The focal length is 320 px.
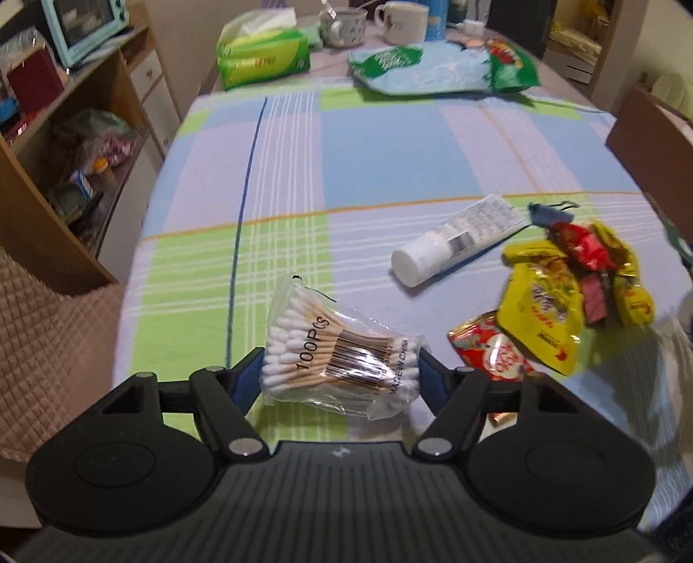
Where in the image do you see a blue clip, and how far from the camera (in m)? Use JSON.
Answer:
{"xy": [548, 214], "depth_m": 0.243}

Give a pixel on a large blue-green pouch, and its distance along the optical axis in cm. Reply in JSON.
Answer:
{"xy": [441, 69], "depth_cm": 35.5}

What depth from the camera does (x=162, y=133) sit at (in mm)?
1038

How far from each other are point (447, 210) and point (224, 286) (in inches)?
7.55

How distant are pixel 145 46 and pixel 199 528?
4.767 feet

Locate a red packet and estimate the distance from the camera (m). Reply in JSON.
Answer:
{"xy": [494, 351], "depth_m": 0.182}

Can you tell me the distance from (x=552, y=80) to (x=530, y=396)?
0.709 meters

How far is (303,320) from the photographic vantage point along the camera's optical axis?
0.151 metres

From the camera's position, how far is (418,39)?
0.480 meters

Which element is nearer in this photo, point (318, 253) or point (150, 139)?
point (318, 253)

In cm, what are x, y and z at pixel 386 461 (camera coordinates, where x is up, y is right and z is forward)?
(-3.6, 0.9, 5.5)

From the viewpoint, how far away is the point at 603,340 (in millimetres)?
193

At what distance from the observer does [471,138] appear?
0.321 meters

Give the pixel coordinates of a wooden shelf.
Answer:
(65, 151)

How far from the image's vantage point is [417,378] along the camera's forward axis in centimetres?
13.2

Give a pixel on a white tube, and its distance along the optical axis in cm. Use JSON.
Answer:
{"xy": [458, 241], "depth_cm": 21.7}

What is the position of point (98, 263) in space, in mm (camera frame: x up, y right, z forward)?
(31, -602, 637)

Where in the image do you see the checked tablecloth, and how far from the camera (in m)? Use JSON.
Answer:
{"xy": [390, 151], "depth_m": 0.305}

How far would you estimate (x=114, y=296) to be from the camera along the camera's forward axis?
1.906 ft

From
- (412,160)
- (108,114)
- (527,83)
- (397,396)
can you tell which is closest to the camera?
(397,396)

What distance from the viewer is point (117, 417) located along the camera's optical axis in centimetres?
6.0

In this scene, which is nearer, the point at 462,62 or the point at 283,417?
the point at 283,417

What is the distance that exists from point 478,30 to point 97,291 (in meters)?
1.106
